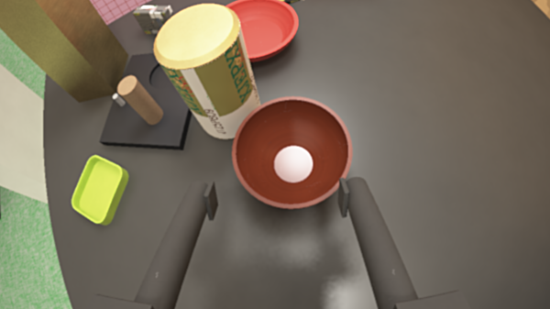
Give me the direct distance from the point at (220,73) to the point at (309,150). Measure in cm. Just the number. 11.8
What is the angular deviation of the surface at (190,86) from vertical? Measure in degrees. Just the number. 0
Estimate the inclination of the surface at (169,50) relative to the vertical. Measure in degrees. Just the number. 90
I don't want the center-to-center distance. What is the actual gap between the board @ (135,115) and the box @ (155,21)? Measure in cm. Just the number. 4.0
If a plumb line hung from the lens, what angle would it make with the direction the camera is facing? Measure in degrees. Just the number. 22
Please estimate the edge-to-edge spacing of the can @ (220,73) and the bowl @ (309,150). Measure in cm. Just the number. 0.6
